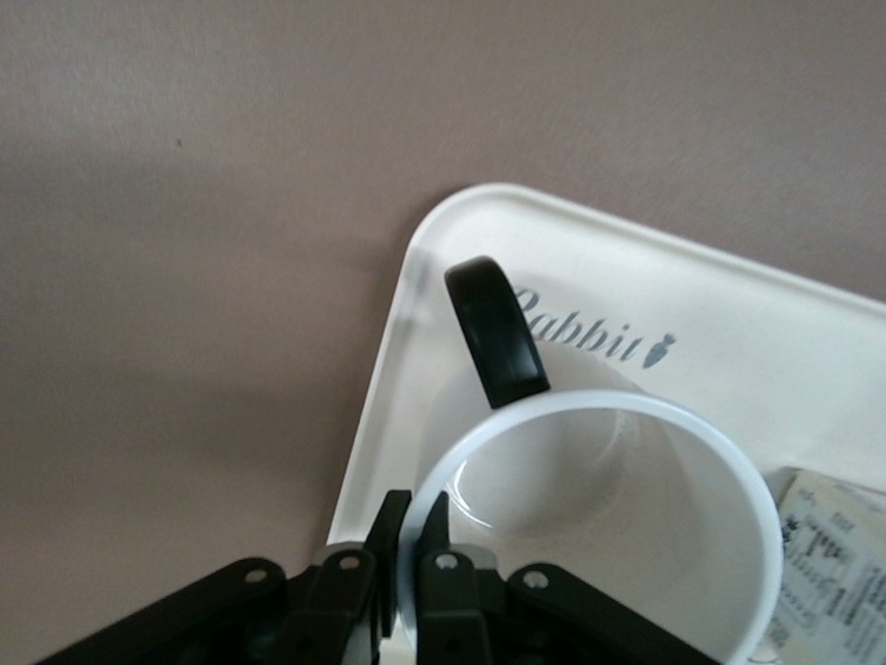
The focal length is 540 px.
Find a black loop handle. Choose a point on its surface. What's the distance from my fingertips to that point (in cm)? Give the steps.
Where the fingertips would meet: at (413, 541), depth ~ 16.4 cm
Black loop handle: at (503, 349), depth ~ 12.7 cm
Ahead = object depth - fingertip depth = 12.7 - 16.4 = -3.7 cm
Right of the fingertips ~ 2.3 cm
Down from the fingertips ~ -6.0 cm
Total distance = sqrt(ahead**2 + right**2 + down**2) = sqrt((-3.7)**2 + 2.3**2 + (-6.0)**2) = 7.4 cm
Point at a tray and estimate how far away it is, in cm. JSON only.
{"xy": [770, 352], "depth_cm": 22.6}
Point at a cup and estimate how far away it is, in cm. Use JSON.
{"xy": [579, 471], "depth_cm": 21.1}
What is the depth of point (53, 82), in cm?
18.5
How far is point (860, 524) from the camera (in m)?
0.207
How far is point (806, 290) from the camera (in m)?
0.217
